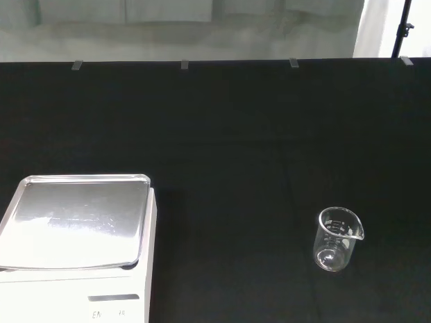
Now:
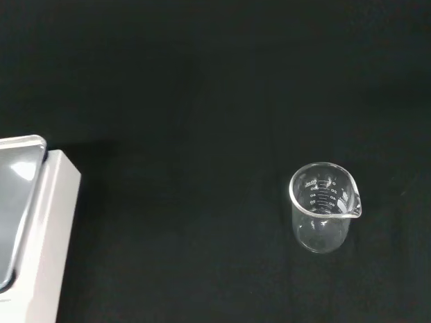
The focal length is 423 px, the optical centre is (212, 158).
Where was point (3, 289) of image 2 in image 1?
[132, 265]
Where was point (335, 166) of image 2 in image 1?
[347, 210]
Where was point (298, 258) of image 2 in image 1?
[317, 274]
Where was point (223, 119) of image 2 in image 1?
[256, 184]
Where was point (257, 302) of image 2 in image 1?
[291, 299]
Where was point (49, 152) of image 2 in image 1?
[148, 187]
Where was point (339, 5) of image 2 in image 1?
[330, 121]
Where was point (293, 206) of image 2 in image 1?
[319, 230]
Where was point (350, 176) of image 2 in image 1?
[356, 216]
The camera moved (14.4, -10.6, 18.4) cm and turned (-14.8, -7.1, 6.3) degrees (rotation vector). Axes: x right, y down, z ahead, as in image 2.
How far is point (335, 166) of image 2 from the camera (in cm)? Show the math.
Same point in image 1: (347, 210)
Lens distortion: small
Without the rotation = (347, 210) rotated by (14.8, 7.1, -6.3) degrees = (408, 81)
Parallax in y = 81 - 166 = -85 px
Pixels from centre = 81 - 158 = -77 px
Depth = (focal length * move down - pixels from centre * move ahead) / parallax = (423 * (-10.6) - (-77) * 18.4) / (-85) = (-4483.8 - (-1416.8)) / (-85) = -3067 / (-85) = 36.1 cm
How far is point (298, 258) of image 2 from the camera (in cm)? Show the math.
Same point in image 1: (317, 274)
Lens distortion: small
Without the rotation = (317, 274) rotated by (14.8, 7.1, -6.3) degrees = (377, 149)
Parallax in y = 149 - 258 = -109 px
Pixels from centre = 149 - 158 = -9 px
Depth = (focal length * move down - pixels from centre * move ahead) / parallax = (423 * (-10.6) - (-9) * 18.4) / (-109) = (-4483.8 - (-165.6)) / (-109) = -4318.2 / (-109) = 39.6 cm
